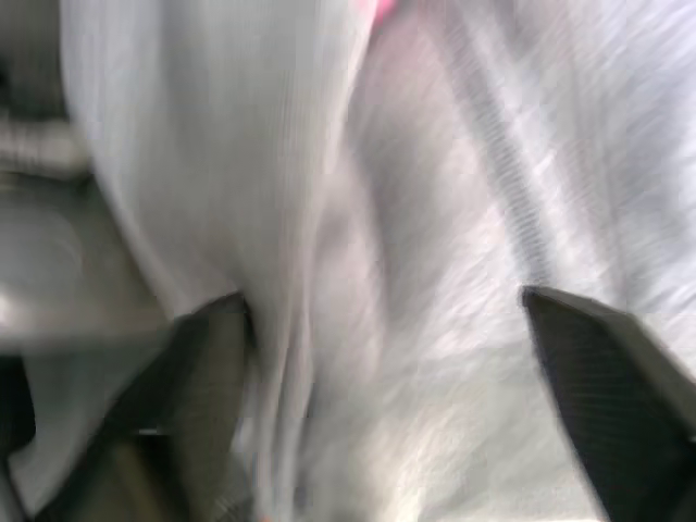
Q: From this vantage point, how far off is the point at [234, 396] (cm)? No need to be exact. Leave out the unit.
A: 9
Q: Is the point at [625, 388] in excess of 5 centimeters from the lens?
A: yes
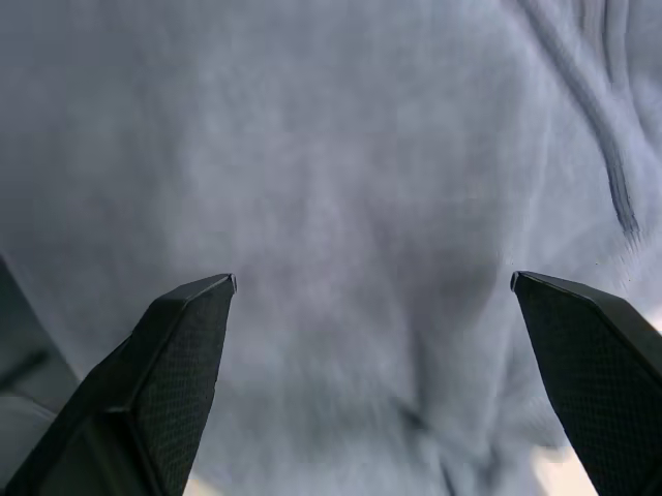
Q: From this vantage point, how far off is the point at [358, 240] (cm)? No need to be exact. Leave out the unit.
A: 11
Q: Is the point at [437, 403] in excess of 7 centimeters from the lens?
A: yes
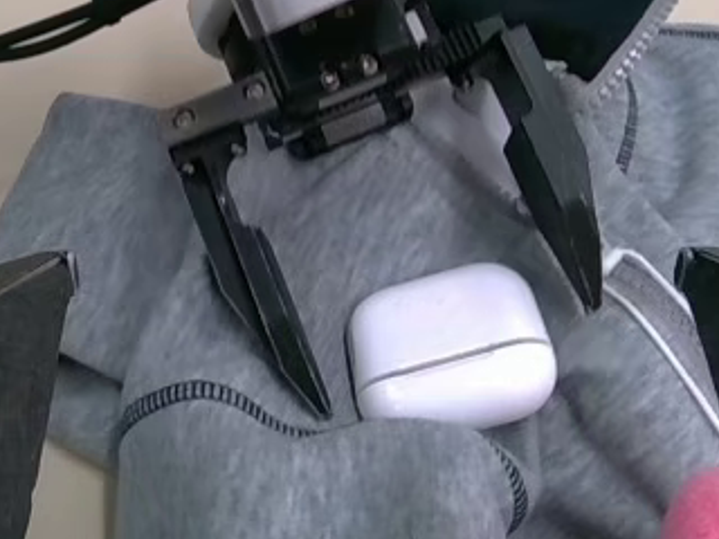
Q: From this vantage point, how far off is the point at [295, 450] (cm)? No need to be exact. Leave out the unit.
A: 21
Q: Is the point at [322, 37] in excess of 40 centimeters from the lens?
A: no
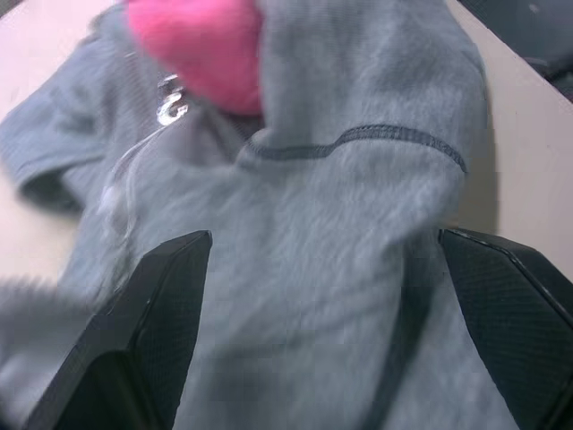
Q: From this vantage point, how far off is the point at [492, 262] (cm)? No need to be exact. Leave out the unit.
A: 8
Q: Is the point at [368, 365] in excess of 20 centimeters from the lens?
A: no
